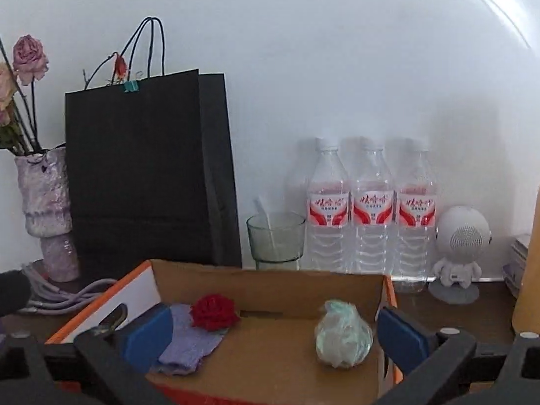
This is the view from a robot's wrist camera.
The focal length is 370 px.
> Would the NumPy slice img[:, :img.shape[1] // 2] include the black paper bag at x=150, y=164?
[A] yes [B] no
[A] yes
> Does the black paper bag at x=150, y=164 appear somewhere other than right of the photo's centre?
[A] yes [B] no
[A] yes
